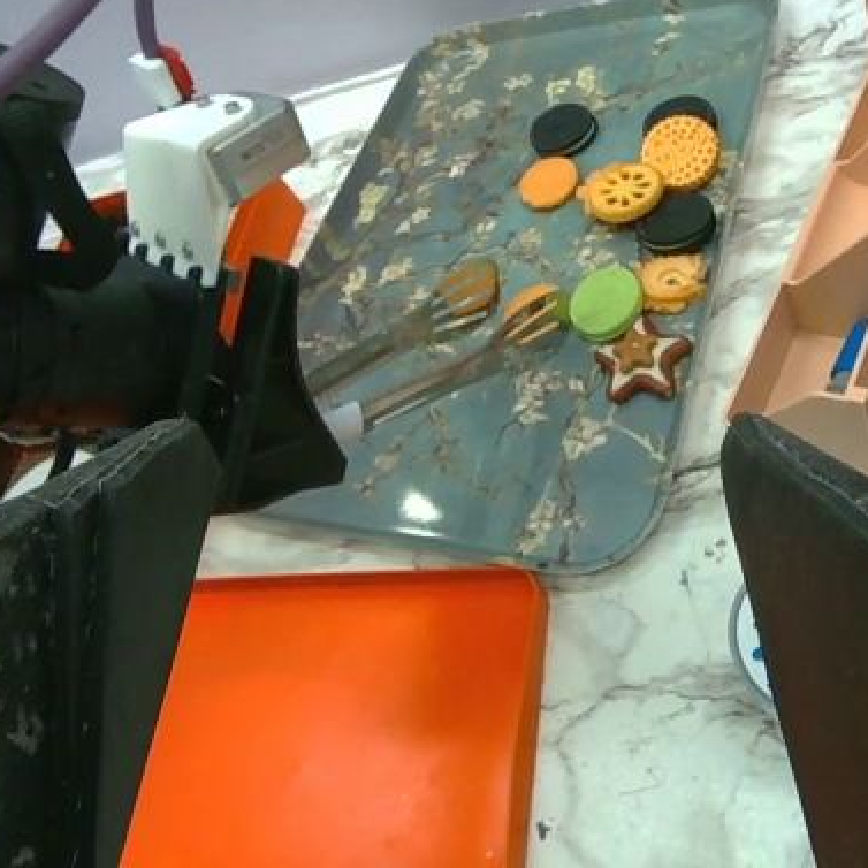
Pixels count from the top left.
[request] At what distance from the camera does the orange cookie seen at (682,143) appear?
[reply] 54.8 centimeters or so.
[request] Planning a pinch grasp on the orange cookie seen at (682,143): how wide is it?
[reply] 4.5 centimeters wide.
